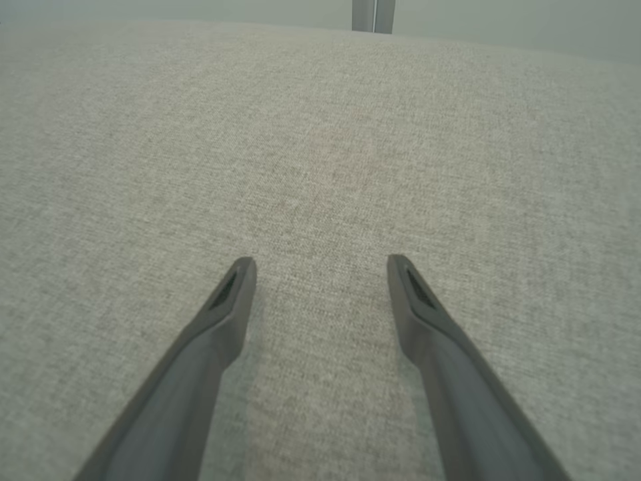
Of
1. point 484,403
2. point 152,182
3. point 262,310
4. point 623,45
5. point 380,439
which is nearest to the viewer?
point 484,403

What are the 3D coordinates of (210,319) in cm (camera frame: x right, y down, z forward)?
(-2.7, 2.0, 8.0)

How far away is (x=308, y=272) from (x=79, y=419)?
82 millimetres

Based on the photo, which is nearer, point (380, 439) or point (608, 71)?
point (380, 439)

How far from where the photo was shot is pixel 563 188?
5.63 inches

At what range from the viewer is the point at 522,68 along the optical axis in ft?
0.755

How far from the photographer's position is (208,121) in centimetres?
18.1

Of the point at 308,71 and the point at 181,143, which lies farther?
the point at 308,71

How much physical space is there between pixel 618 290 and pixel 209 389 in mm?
133

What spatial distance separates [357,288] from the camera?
114 millimetres

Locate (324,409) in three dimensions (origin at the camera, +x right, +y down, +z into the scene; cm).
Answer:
(0.1, 4.7, 9.2)

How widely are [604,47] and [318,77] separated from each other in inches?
22.16

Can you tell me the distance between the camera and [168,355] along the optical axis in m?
0.070

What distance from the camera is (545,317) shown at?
10.7 cm

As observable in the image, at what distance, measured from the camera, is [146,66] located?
238 millimetres

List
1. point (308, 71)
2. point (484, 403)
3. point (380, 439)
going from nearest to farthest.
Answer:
1. point (484, 403)
2. point (380, 439)
3. point (308, 71)

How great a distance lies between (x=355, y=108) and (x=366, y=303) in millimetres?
121

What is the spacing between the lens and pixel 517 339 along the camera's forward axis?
0.103 metres

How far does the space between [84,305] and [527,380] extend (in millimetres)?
145

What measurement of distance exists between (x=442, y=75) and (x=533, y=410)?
0.200 metres

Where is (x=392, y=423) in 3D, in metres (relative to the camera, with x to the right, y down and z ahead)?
(0.020, 0.050, 0.090)

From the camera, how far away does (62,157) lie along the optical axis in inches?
6.50
